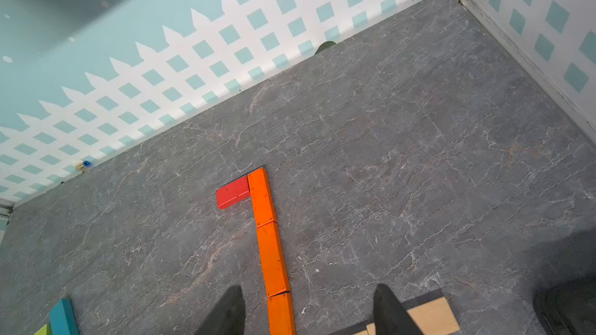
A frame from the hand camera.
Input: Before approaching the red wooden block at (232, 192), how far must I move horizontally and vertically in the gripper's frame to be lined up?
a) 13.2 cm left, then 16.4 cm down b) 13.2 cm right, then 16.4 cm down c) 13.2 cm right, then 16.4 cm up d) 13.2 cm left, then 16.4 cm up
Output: a
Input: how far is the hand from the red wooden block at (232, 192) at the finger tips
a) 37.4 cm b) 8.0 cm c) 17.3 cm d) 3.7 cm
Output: a
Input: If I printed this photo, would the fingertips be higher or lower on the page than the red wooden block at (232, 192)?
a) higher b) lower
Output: b
